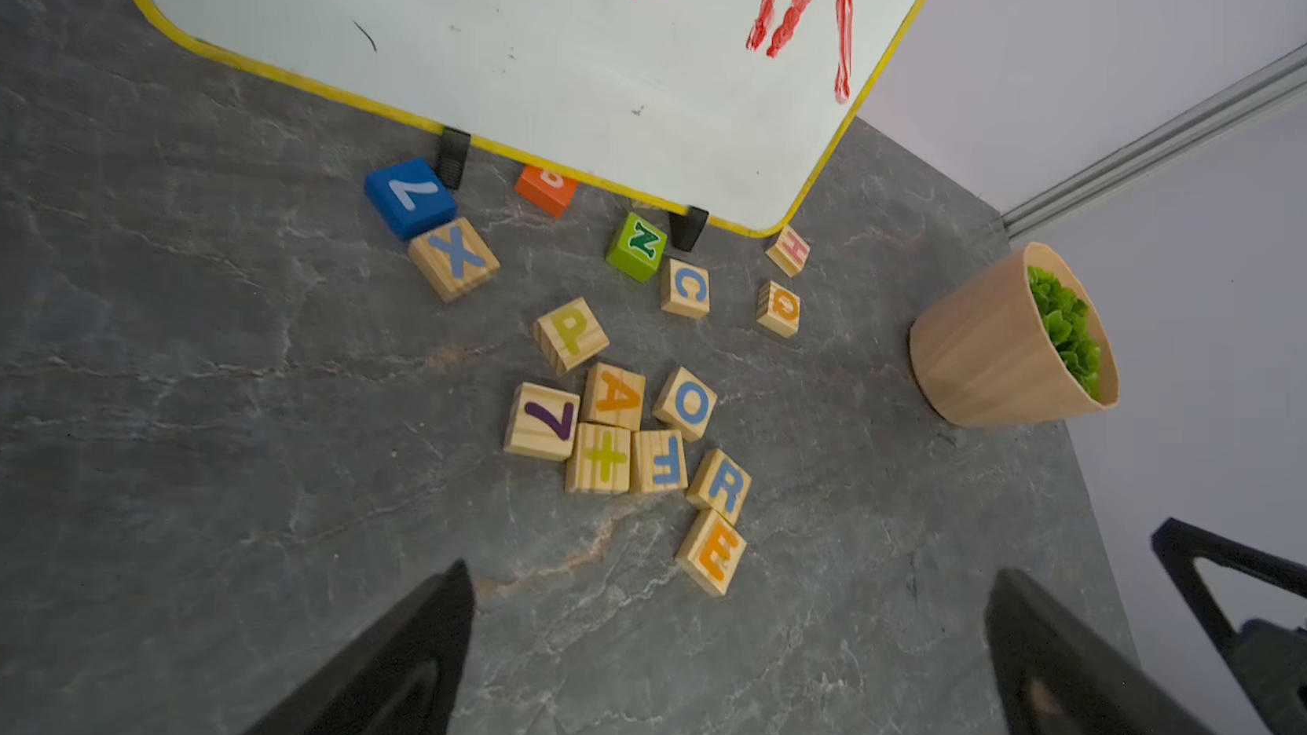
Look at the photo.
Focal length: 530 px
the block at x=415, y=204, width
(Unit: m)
0.031
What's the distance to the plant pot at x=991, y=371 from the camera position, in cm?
42.1
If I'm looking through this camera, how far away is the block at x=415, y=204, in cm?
25.9
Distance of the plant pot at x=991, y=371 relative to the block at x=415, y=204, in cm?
41.4
